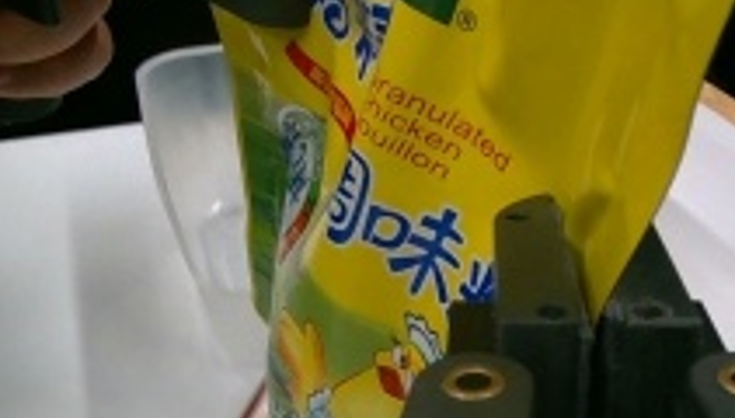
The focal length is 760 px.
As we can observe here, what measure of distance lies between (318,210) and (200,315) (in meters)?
0.212

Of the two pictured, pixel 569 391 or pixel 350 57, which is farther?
pixel 350 57

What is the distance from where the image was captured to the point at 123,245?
1.368ft

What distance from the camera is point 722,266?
383mm

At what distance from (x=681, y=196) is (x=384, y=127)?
349 mm

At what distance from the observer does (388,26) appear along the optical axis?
0.443 ft

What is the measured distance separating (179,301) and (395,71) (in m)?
0.269

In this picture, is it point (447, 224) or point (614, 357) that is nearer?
point (614, 357)

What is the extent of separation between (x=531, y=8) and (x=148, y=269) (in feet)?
1.093

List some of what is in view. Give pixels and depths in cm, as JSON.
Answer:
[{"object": "pouch", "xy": [517, 12], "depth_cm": 10.1}]

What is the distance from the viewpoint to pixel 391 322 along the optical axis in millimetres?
168

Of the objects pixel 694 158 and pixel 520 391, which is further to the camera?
pixel 694 158

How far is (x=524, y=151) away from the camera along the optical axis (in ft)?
0.390

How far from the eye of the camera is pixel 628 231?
8.3 cm

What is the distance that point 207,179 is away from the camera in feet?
1.405

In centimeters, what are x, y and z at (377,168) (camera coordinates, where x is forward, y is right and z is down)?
(15.2, 0.3, -0.8)

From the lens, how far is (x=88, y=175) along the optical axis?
473 millimetres

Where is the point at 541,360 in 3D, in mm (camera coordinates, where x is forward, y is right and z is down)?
(75, 18, 15)
